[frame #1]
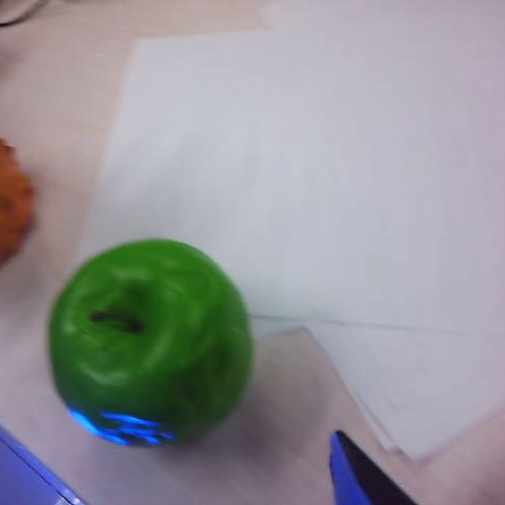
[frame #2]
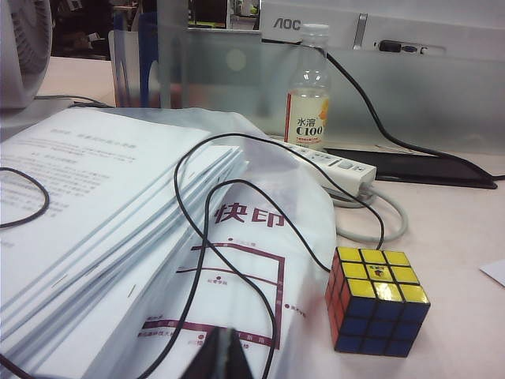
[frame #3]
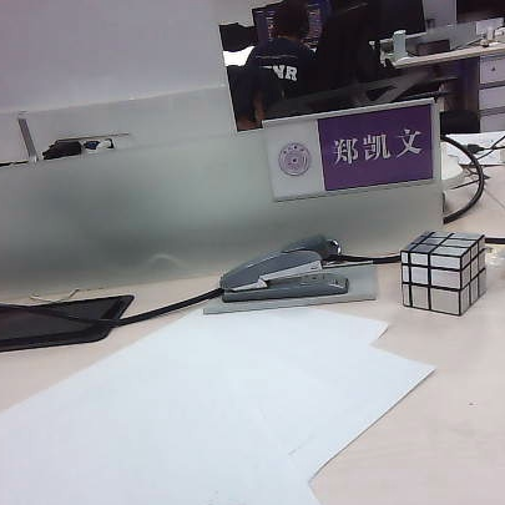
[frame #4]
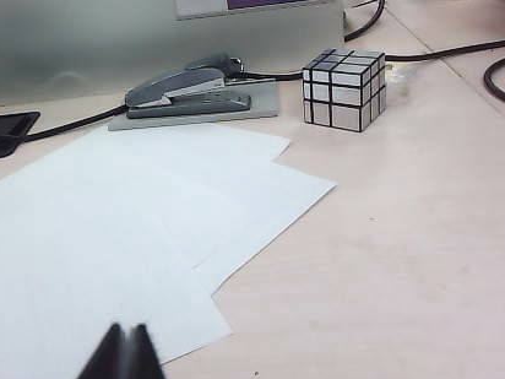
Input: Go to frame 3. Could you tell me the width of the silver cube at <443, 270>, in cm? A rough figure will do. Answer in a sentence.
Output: I'd put it at 8 centimeters.
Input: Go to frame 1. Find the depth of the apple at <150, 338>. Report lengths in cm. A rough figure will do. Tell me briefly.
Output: Estimated at 16 centimeters.
